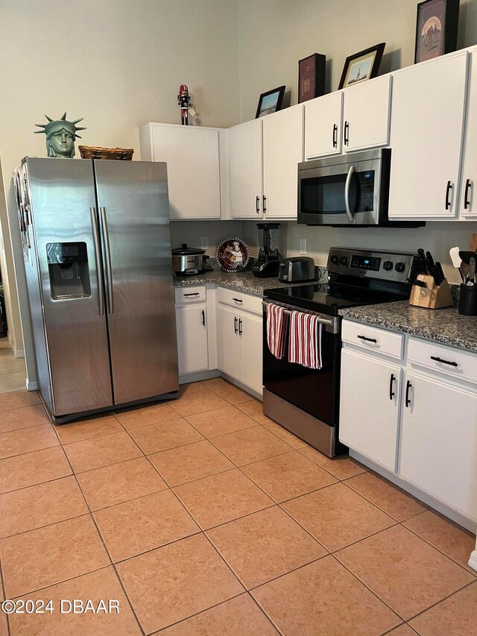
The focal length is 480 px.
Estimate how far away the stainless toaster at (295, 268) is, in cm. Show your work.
Edge pixels: (279, 269), (315, 269)
Actual size ≈ 26.8 cm
Apparent size = 315 - 279 = 36 px
Distance from the camera = focal length × actual size / apparent size = 480 × 26.8 / 36 = 357.3 cm
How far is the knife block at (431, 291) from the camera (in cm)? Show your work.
Edge pixels: (409, 301), (453, 301)
Actual size ≈ 23.1 cm
Apparent size = 453 - 409 = 44 px
Distance from the camera = focal length × actual size / apparent size = 480 × 23.1 / 44 = 252.0 cm
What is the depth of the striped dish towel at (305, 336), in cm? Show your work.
Edge pixels: (305, 313), (305, 367)
Actual size ≈ 31.5 cm
Apparent size = 367 - 313 = 54 px
Distance from the camera = focal length × actual size / apparent size = 480 × 31.5 / 54 = 280.0 cm
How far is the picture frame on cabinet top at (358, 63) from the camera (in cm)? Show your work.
Edge pixels: (338, 89), (385, 43)
Actual size ≈ 40.0 cm
Apparent size = √((385 - 338)² + (89 - 43)²) = 66 px
Distance from the camera = focal length × actual size / apparent size = 480 × 40.0 / 66 = 290.9 cm
